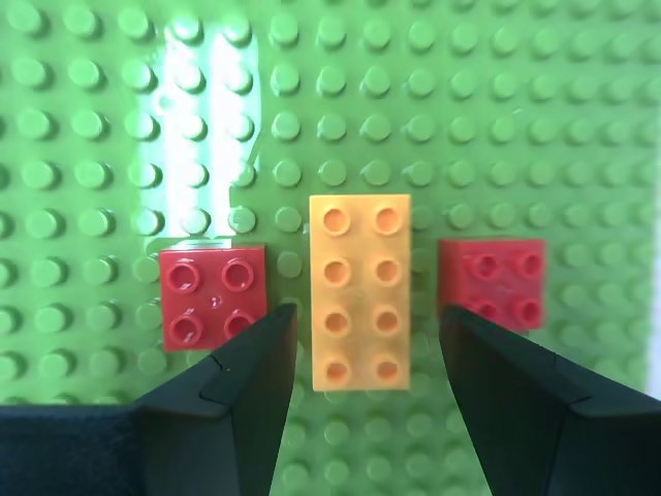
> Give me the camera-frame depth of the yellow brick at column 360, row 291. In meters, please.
0.127 m
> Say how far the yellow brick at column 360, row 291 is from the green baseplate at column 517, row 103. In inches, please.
3.6 in
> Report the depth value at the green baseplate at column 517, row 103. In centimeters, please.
15.0 cm
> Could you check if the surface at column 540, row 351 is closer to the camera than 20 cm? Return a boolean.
true
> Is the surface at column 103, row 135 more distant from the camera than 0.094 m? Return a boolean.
true
